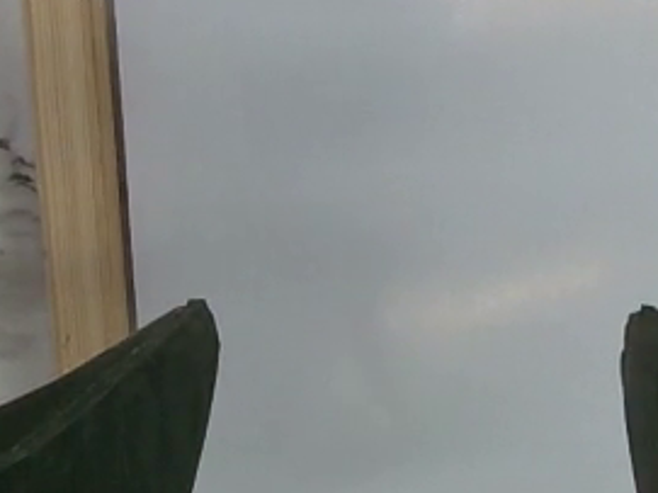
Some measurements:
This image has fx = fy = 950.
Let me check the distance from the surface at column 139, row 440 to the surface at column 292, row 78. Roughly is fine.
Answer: The vector from the surface at column 139, row 440 to the surface at column 292, row 78 has a length of 0.18 meters.
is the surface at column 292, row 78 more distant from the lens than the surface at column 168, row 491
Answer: Yes.
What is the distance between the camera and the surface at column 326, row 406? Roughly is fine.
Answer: In camera coordinates, the surface at column 326, row 406 has a depth of 0.30 meters.
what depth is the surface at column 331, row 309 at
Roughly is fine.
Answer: The photo places the surface at column 331, row 309 at a depth of 0.30 meters.
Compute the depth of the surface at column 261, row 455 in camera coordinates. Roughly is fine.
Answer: In this image, the depth of the surface at column 261, row 455 is roughly 0.30 meters.
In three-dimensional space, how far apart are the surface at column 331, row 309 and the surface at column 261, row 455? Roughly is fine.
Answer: Measured in 3D, the distance from the surface at column 331, row 309 to the surface at column 261, row 455 is 0.05 meters.
